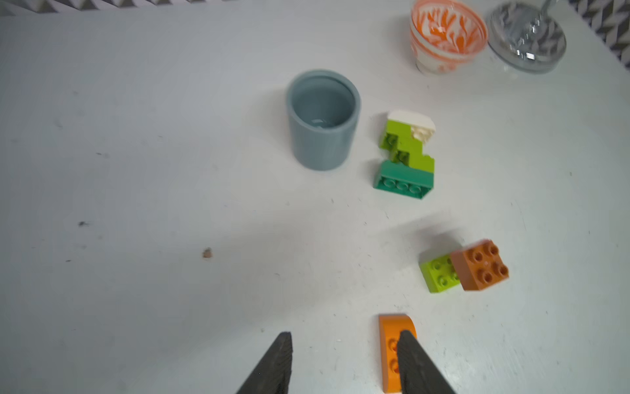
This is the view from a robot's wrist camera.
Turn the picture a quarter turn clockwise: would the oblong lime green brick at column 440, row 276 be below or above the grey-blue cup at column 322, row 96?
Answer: Below.
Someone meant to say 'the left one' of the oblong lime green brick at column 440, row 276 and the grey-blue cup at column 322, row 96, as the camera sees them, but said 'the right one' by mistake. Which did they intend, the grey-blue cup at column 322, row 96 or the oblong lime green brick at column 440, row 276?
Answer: The grey-blue cup.
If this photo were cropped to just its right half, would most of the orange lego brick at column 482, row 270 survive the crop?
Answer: Yes.
